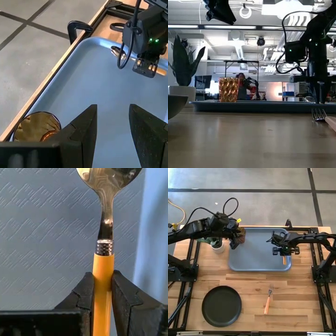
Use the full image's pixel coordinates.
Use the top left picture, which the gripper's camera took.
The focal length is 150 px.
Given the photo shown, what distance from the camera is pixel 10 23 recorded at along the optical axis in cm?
205.3

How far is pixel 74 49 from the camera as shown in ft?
1.685

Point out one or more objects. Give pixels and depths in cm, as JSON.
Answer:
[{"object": "cup", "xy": [35, 130], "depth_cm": 29.7}]

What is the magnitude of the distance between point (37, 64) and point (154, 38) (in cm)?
150.5

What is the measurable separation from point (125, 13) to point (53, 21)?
158.2 cm

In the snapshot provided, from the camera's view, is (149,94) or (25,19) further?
(25,19)

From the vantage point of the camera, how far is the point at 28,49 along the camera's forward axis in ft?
5.834

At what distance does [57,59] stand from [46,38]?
38.1 cm

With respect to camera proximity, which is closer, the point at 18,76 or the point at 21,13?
the point at 18,76

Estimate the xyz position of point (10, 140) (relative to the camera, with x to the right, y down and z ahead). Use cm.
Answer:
(-17.7, 13.7, 38.6)

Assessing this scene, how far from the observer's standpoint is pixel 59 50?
172.0cm

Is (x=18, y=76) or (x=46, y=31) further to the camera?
(x=46, y=31)

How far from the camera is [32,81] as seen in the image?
5.039 ft

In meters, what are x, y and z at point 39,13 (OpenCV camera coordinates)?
(-0.587, -0.946, 2.113)

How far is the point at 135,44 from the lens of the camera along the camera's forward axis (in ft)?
0.969

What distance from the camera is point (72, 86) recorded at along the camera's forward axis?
46.5 cm

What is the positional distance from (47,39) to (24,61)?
0.378 meters

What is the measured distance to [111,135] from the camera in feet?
1.249
